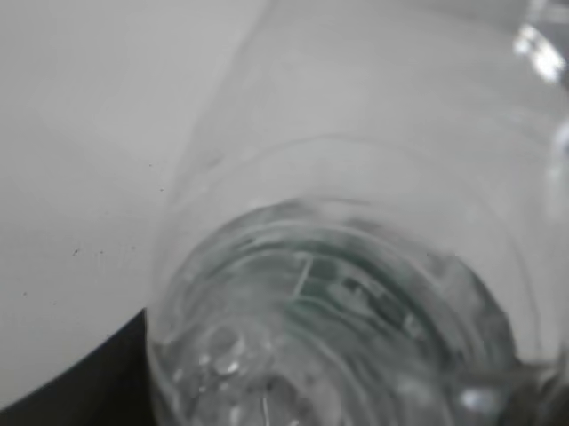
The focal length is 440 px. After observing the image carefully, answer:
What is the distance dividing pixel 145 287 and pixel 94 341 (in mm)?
29

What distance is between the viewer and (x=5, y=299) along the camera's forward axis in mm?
170

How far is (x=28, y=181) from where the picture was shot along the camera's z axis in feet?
0.717

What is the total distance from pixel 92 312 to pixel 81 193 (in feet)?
0.235

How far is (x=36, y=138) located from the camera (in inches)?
9.59

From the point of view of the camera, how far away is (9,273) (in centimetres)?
17.8

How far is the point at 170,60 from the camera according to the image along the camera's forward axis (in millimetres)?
341

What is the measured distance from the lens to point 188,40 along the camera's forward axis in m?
0.374

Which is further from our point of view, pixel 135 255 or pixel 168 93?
pixel 168 93

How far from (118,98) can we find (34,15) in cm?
14.0

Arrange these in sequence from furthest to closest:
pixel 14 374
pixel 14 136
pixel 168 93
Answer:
pixel 168 93 → pixel 14 136 → pixel 14 374

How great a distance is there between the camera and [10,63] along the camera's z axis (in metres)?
0.296

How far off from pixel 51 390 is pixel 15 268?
0.131 meters

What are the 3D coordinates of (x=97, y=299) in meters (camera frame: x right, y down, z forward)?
(-0.075, 0.041, 0.177)

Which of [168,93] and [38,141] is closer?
[38,141]

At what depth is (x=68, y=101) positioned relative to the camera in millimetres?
276

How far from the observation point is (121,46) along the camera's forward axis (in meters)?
0.344

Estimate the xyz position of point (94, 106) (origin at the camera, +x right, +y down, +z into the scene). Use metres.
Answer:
(-0.120, -0.058, 0.278)

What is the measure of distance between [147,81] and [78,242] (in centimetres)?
15.6

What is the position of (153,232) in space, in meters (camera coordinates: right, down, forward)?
(-0.062, 0.016, 0.209)

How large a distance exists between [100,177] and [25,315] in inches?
3.35

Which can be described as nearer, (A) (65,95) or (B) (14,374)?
(B) (14,374)

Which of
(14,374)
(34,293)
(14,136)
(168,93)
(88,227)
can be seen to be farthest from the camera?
(168,93)
